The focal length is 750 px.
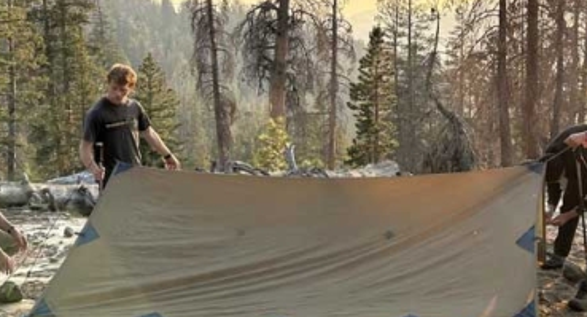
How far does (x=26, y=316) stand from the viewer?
7.16 m

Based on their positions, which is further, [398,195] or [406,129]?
[406,129]

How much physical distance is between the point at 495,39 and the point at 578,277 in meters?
10.2

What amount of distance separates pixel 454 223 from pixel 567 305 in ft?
5.30

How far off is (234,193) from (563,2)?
12.8 metres

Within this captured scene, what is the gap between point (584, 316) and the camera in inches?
281

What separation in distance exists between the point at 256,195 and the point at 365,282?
1.42 metres

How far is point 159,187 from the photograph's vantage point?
7.57 metres

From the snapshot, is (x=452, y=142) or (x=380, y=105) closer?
(x=452, y=142)

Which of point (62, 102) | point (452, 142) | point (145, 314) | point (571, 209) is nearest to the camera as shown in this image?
point (145, 314)

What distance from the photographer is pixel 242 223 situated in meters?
7.22

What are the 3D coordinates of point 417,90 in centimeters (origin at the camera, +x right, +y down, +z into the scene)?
(673, -371, 4046)

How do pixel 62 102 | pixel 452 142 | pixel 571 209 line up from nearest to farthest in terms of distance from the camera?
pixel 571 209 → pixel 452 142 → pixel 62 102

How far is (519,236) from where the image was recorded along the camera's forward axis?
268 inches

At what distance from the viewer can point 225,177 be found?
752cm

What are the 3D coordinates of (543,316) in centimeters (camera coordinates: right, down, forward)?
(244, 155, 711)

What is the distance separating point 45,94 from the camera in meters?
35.7

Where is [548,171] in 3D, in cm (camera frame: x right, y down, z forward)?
(283, 14, 809)

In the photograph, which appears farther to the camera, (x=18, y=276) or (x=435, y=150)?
(x=435, y=150)

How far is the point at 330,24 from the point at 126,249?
21935 mm

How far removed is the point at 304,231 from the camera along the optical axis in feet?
23.1

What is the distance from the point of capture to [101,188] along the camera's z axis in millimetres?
8035

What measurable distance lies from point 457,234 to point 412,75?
31931mm
